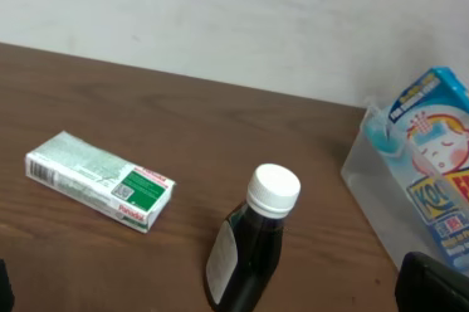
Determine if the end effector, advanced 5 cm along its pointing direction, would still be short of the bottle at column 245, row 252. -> Yes
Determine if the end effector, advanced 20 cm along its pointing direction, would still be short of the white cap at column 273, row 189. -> No
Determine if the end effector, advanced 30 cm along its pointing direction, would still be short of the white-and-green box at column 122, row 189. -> No
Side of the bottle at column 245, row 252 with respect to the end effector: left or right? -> Right
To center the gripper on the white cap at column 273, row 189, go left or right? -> Right
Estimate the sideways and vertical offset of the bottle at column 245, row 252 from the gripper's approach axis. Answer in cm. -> Right: 3.4 cm / down: 11.2 cm
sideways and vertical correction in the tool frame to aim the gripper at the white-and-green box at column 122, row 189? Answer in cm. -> Left: 5.8 cm / down: 11.8 cm
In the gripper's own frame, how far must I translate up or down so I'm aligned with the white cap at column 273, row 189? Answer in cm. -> Down: 6.6 cm
